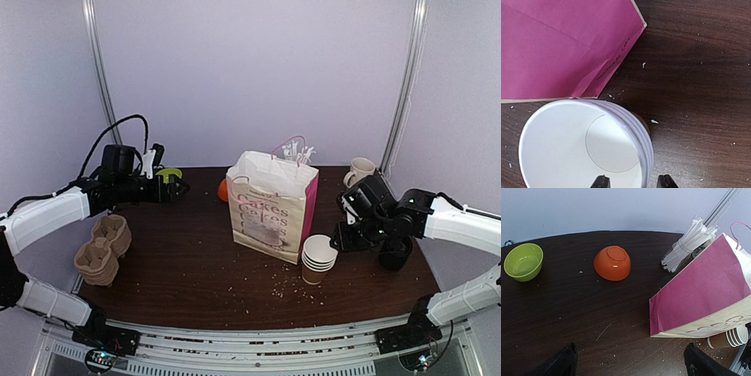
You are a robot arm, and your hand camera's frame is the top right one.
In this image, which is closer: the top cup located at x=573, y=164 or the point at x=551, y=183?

the point at x=551, y=183

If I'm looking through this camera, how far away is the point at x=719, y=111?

20.9 centimeters

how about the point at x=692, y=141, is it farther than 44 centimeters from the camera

no

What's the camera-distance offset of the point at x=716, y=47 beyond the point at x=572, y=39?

8.6 centimeters

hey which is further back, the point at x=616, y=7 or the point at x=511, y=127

the point at x=511, y=127

